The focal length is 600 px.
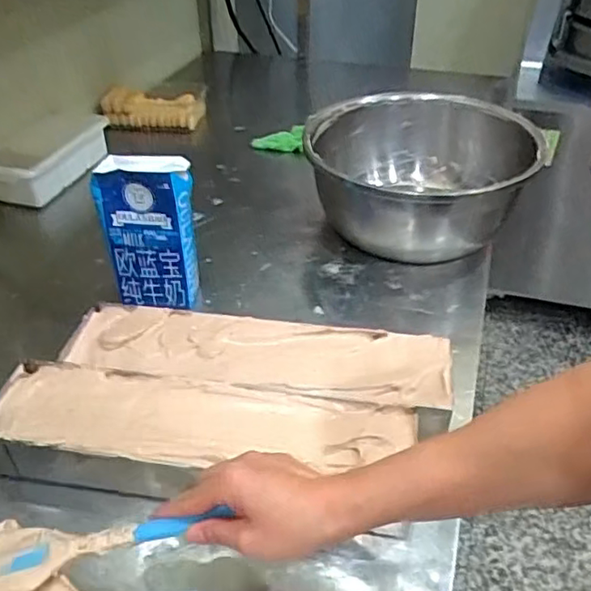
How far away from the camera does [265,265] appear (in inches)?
33.73

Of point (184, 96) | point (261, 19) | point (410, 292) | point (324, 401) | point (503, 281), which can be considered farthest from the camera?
point (503, 281)

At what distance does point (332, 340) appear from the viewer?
64.2cm

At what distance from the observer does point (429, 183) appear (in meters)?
1.009

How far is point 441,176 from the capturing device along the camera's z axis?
0.995 meters

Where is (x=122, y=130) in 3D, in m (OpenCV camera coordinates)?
(-0.351, -0.335, 1.214)

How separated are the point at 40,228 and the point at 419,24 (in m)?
1.406

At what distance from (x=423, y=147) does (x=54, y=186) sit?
2.046 ft

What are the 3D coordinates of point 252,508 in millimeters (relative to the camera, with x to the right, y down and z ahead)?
(-29, 144, 406)

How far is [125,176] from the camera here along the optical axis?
0.680 meters

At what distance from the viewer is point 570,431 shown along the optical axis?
0.356 metres

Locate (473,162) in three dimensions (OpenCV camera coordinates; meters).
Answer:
(0.281, -0.211, 0.946)

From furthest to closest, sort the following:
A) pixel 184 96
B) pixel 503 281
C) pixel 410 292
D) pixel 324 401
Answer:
1. pixel 503 281
2. pixel 184 96
3. pixel 410 292
4. pixel 324 401

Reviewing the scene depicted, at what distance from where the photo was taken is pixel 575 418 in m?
0.355

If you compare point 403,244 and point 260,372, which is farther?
point 403,244

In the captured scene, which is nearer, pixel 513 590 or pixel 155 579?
pixel 155 579

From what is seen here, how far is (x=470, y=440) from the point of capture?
1.250 feet

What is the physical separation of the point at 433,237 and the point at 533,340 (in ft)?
4.062

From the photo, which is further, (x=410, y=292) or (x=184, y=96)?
(x=184, y=96)

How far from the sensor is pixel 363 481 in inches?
15.52

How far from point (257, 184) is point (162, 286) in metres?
0.362

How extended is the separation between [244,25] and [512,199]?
1130mm

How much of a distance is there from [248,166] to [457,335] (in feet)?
1.776
